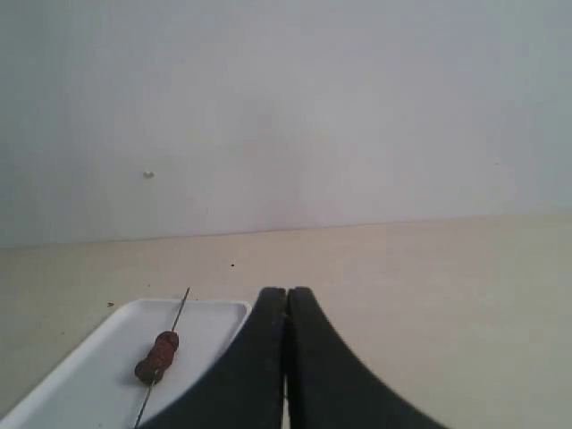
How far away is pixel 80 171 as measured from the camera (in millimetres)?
771

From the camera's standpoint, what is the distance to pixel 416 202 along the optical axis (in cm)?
67.4

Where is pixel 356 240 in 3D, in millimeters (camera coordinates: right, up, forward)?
(106, -65, 654)

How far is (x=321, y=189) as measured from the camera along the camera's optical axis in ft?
2.28

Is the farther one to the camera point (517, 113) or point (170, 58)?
point (170, 58)

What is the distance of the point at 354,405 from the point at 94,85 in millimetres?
730

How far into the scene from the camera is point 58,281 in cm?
71.3

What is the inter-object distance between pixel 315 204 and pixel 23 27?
523mm

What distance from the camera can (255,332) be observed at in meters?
0.09

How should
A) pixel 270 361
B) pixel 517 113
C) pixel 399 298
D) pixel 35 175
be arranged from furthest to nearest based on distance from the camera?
pixel 35 175 > pixel 517 113 > pixel 399 298 > pixel 270 361

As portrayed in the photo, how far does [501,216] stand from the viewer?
0.65 metres

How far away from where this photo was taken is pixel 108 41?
660mm

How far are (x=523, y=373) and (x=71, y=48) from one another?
2.332 ft

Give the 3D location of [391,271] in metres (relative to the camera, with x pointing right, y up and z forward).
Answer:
(0.134, -0.093, 0.555)

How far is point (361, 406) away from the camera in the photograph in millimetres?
66

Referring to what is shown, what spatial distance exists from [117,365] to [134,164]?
364mm

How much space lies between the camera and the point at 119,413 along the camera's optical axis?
0.41 m

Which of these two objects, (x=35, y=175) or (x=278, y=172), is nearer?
(x=278, y=172)

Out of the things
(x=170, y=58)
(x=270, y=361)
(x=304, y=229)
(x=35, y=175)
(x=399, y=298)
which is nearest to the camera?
(x=270, y=361)

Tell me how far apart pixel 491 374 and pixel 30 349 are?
512 mm

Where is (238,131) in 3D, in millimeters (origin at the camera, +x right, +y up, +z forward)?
(-72, 101, 681)

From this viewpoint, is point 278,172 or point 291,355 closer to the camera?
point 291,355

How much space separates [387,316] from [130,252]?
48.3 centimetres
